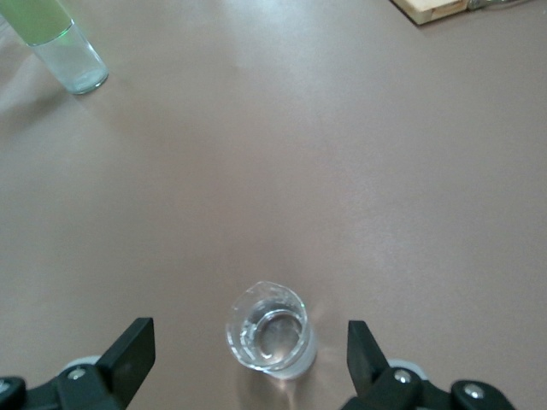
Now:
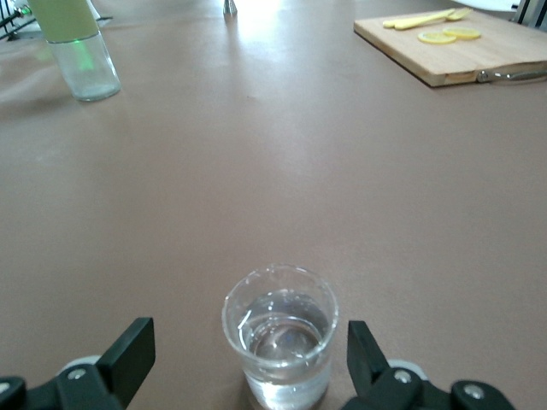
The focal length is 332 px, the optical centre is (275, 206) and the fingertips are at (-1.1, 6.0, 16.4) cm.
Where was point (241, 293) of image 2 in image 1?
[241, 305]
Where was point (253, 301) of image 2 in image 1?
[250, 310]
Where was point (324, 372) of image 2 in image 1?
[312, 349]
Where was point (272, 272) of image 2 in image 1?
[260, 289]
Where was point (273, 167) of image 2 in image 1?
[265, 152]
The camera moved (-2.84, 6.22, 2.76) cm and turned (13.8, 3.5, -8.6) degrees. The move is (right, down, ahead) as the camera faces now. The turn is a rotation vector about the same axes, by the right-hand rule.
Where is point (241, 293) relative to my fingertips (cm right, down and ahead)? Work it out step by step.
In image 1: (241, 305)
Lens distortion: small
Corrected for the turn = (241, 305) rotated by (-13.8, -3.5, 8.6) degrees = (193, 393)
Disparity in y = 393 - 293 = 100 px
Pixels from centre = 393 - 206 = 187 px
Depth = (focal length * move down - pixels from centre * move ahead) / disparity = (332 * 6.22 - 187 * 2.76) / 100 = (2065.04 - 516.12) / 100 = 1548.92 / 100 = 15.5 cm
Right of the camera = (x - centre x) * depth / focal length = (241 - 275) * 15.5 / 332 = -1.6 cm
Down from the camera = (y - centre y) * depth / focal length = (293 - 206) * 15.5 / 332 = 4.1 cm
Offset = (right, down, depth) - fingertips = (-1.6, 4.1, 15.5) - (-1.1, 6.0, 16.4) = (-0.5, -1.9, -0.9) cm
Between the fingers? no
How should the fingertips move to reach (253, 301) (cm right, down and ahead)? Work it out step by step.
In image 1: (250, 310)
Lens distortion: small
Corrected for the turn = (250, 310) rotated by (-13.8, -3.5, 8.6) degrees = (202, 401)
Disparity in y = 401 - 301 = 100 px
Pixels from centre = 401 - 206 = 195 px
Depth = (focal length * move down - pixels from centre * move ahead) / disparity = (332 * 6.22 - 195 * 2.76) / 100 = (2065.04 - 538.2) / 100 = 1526.84 / 100 = 15.3 cm
Right of the camera = (x - centre x) * depth / focal length = (253 - 275) * 15.3 / 332 = -1.0 cm
Down from the camera = (y - centre y) * depth / focal length = (301 - 206) * 15.3 / 332 = 4.4 cm
Offset = (right, down, depth) - fingertips = (-1.0, 4.4, 15.3) - (-1.1, 6.0, 16.4) = (0.1, -1.6, -1.1) cm
Between the fingers? maybe
